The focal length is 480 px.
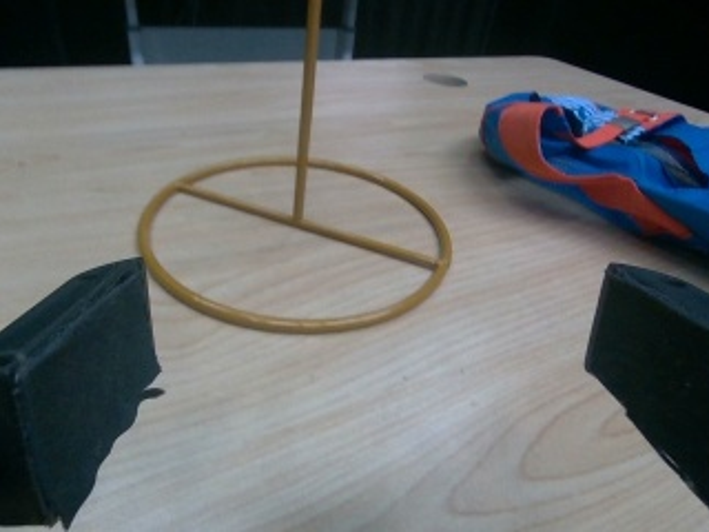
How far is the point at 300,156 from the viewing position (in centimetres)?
23.0

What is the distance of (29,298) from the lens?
0.187 metres

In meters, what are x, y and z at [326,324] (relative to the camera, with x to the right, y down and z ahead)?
(-0.012, 0.024, 0.195)

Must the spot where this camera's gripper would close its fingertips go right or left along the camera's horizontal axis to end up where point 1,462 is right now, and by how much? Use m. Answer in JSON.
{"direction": "left", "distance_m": 0.046}

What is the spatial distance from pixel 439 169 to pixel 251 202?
143mm

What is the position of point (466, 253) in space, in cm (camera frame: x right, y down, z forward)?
(5.8, -0.6, 25.6)

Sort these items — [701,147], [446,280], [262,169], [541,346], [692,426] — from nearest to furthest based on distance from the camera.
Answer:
[692,426] < [541,346] < [446,280] < [262,169] < [701,147]

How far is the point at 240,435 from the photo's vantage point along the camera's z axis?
15.2cm

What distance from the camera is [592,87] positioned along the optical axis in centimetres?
59.4

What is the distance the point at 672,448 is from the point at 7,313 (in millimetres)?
211

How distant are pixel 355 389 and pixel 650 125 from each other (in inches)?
12.63

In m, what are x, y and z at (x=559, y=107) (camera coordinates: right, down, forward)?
(0.123, -0.096, 0.297)

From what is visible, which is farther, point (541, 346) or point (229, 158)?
point (229, 158)

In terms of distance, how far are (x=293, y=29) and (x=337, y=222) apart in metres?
1.678

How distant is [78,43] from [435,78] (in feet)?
4.446

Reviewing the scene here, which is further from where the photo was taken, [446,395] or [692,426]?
[446,395]

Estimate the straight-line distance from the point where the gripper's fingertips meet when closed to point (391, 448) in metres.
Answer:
0.067

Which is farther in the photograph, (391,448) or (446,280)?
(446,280)

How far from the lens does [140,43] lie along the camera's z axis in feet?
4.940

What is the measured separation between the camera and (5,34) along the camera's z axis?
135.9cm

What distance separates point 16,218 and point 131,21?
1497 millimetres

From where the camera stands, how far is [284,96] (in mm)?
432

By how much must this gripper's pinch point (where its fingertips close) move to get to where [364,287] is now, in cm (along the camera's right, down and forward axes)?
(0.1, 0.2, 10.7)

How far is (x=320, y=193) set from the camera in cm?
28.9

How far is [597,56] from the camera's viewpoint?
153.7 cm

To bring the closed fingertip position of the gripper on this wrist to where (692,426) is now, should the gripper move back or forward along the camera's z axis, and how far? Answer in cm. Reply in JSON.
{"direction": "back", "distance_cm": 3.8}

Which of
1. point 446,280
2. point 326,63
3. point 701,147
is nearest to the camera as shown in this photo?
point 446,280
